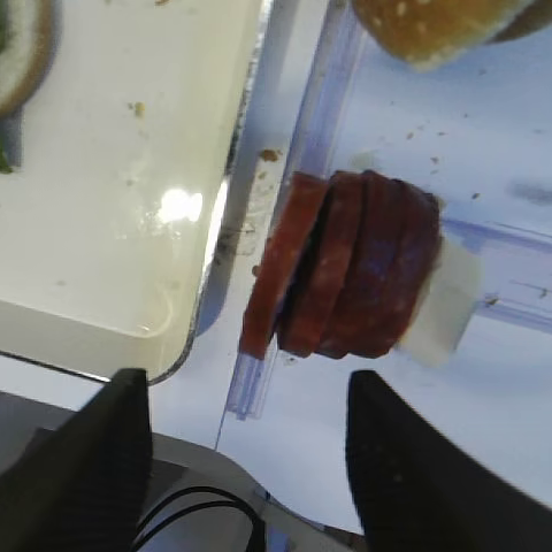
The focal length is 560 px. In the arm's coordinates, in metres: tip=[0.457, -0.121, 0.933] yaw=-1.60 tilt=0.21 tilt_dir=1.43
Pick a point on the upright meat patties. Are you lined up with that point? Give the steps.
Upright meat patties: pixel (350, 269)
Spot straight below the gripper: (283, 310)
Offset right in the picture ≈ 0.019 m
Offset up in the picture ≈ 0.013 m
Picture right, in the arm's axes = (cos(yaw), sin(yaw)) = (cos(-1.60), sin(-1.60)) = (-0.029, -1.000)
Picture up, in the arm's axes = (-sin(yaw), cos(yaw)) = (1.000, -0.029)
Move = offset right · picture right + offset up · picture up = 0.019 · (-0.029, -1.000) + 0.013 · (1.000, -0.029) = (0.012, -0.019) m
Target = tip + move = (0.457, -0.121) + (0.012, -0.019) = (0.469, -0.140) m
Length of the move = √(0.012² + (-0.019)²) = 0.022 m
Lined up (within 0.02 m)? 0.022 ≥ 0.02, so no
